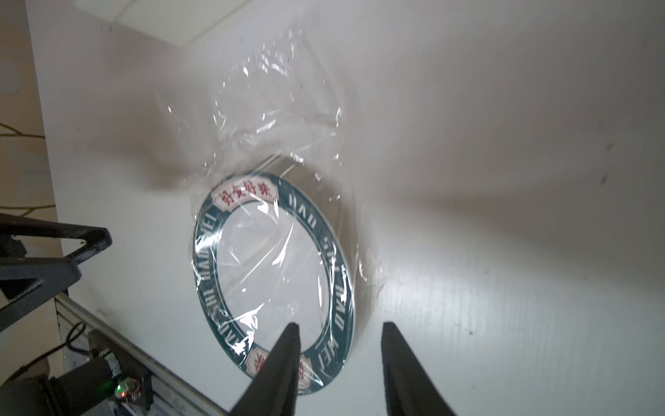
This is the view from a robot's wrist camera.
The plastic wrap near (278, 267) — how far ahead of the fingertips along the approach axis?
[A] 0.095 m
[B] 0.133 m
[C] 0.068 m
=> A
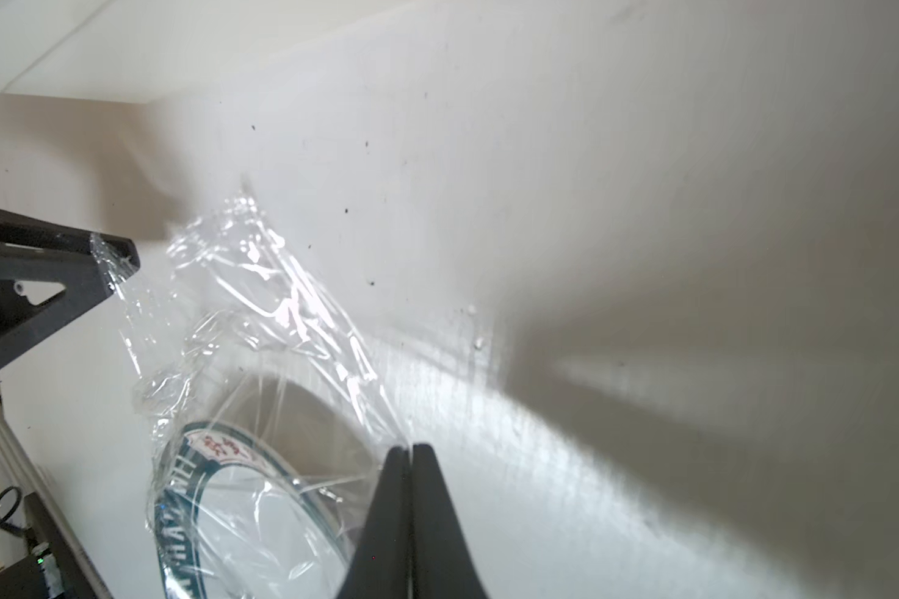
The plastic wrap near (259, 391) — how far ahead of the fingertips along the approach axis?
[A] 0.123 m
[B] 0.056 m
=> B
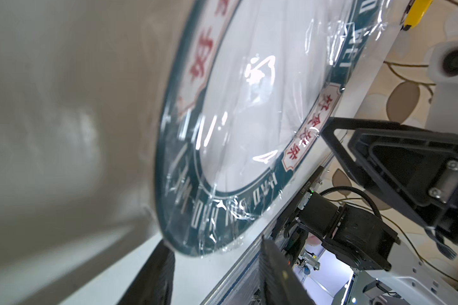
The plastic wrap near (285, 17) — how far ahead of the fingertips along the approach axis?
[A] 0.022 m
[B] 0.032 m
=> B
